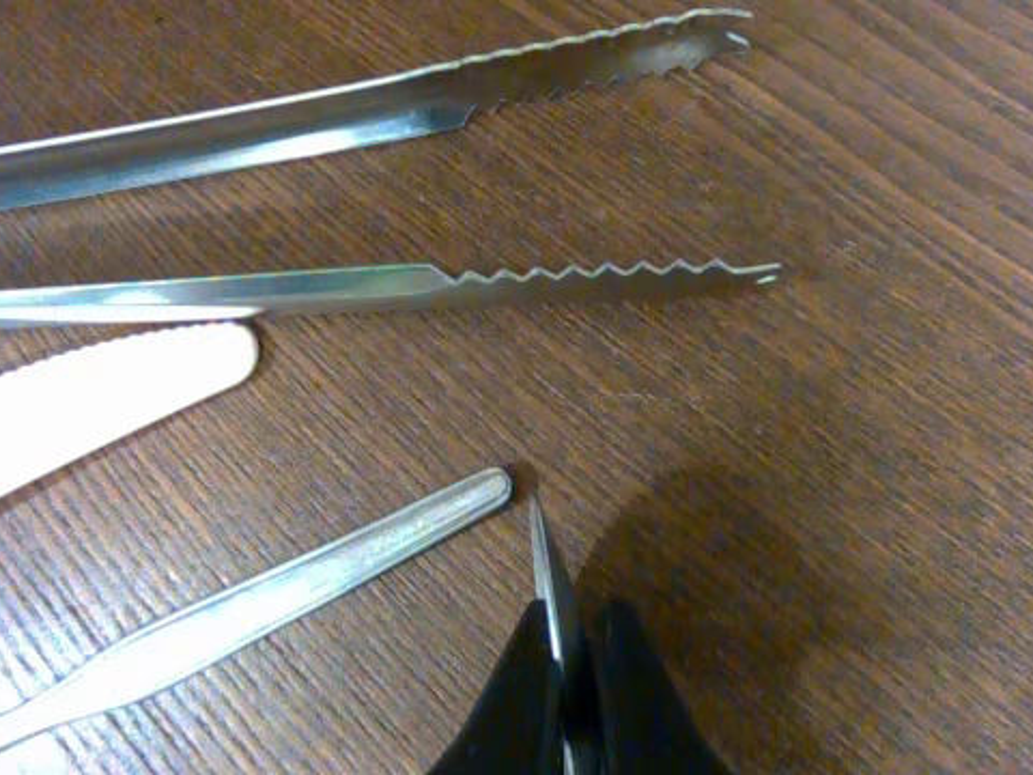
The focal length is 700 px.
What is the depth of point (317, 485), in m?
0.115
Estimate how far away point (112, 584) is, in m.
0.116
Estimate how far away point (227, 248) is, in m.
0.126
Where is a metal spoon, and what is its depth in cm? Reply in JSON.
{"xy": [224, 623], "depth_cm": 11.1}
